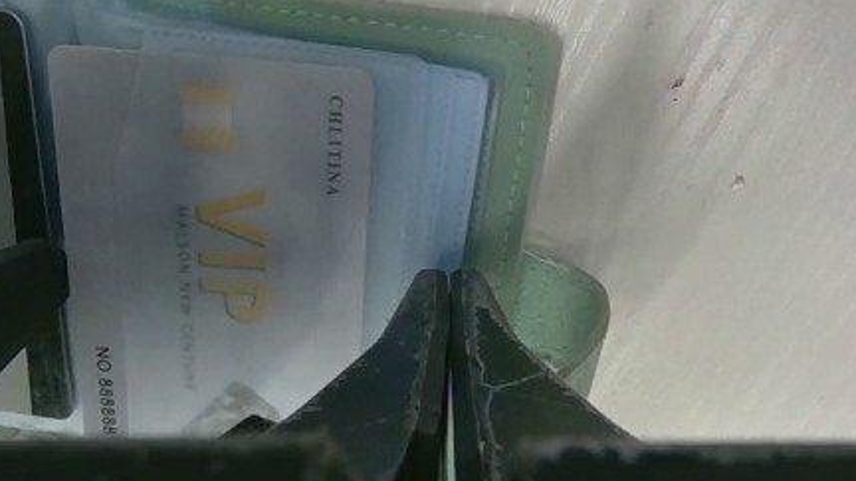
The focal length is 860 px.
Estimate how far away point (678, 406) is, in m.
0.166
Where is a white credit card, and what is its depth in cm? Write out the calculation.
Location: (213, 145)
Endpoints: (64, 241), (365, 241)
Span in pixels = 365 - 64 = 301 px
Physical span: about 5.6 cm
Distance = focal length * physical span / span in pixels = 860 * 5.6 / 301 = 16.0 cm
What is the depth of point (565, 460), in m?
0.033
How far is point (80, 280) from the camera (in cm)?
15.8
